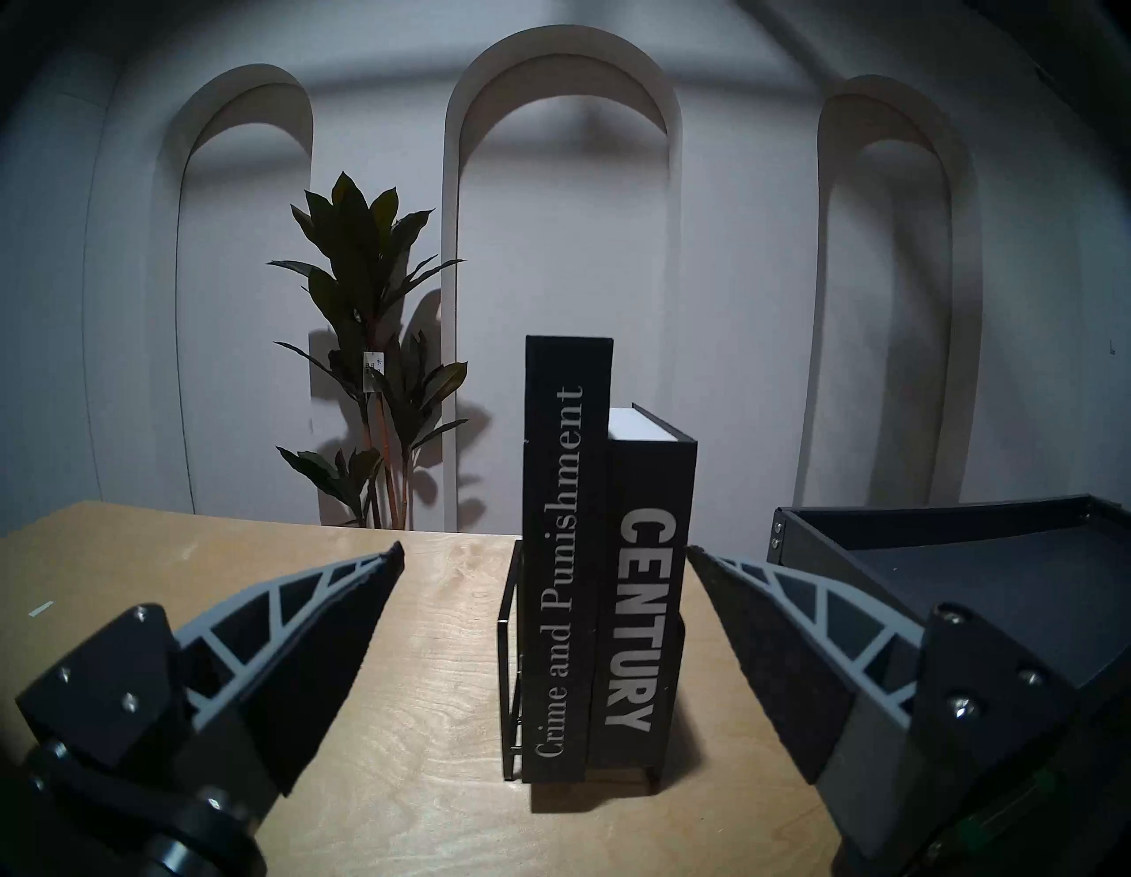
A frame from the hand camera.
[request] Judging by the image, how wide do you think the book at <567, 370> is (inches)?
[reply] approx. 1.6 inches
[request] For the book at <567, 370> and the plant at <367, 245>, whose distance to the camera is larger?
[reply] the plant
